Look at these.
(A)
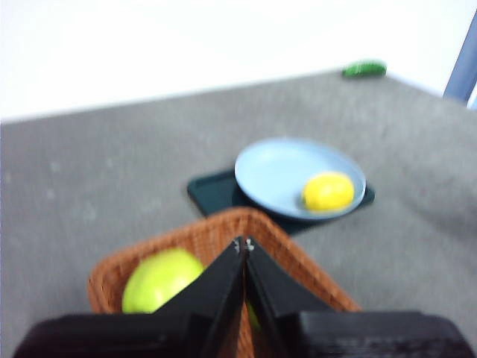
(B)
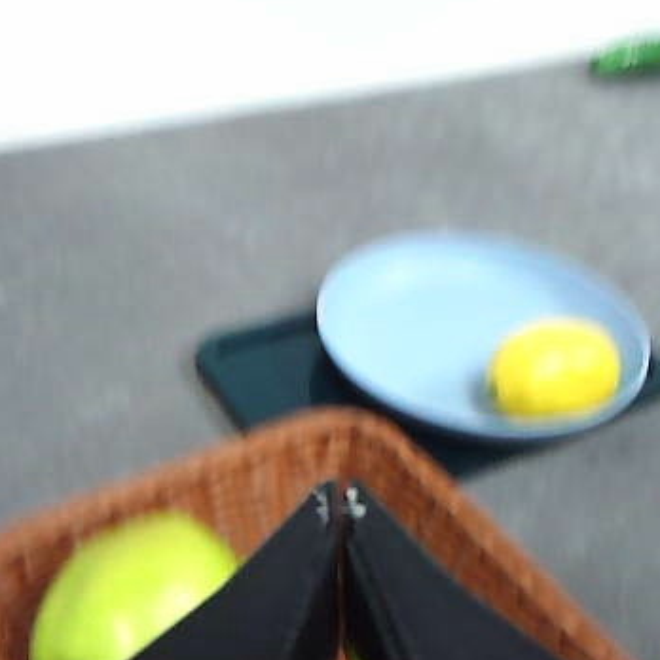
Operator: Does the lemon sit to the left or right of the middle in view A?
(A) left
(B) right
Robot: (B) right
